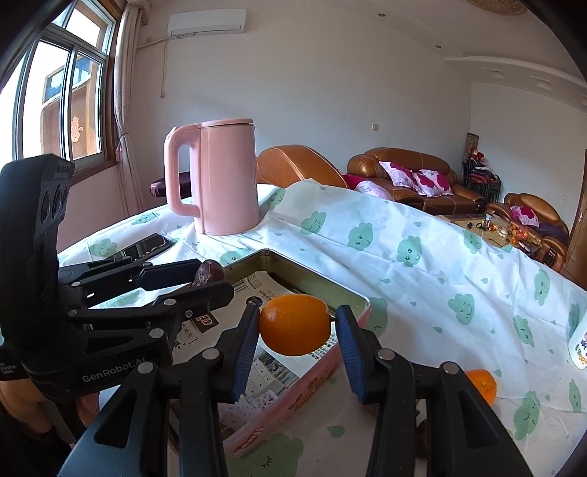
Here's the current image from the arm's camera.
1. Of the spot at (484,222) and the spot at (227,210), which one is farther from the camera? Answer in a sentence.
Looking at the spot at (227,210) and the spot at (484,222), the one further back is the spot at (484,222).
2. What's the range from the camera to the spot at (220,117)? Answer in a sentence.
The estimated depth of the spot at (220,117) from the camera is 1.88 m.
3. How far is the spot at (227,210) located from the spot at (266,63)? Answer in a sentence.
A string stretched from the spot at (227,210) to the spot at (266,63) would measure 2.33 m.
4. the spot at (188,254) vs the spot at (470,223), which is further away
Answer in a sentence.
Looking at the spot at (188,254) and the spot at (470,223), the one further back is the spot at (470,223).
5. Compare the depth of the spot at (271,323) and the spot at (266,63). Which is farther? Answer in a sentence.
Ranking the spot at (271,323) and the spot at (266,63) by depth, the farther comes out as the spot at (266,63).
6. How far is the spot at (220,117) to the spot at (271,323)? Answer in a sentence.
The Euclidean distance from the spot at (220,117) to the spot at (271,323) measures 2.38 m.
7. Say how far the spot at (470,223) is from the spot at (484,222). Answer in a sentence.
The segment joining the spot at (470,223) and the spot at (484,222) has a length of 0.16 m.
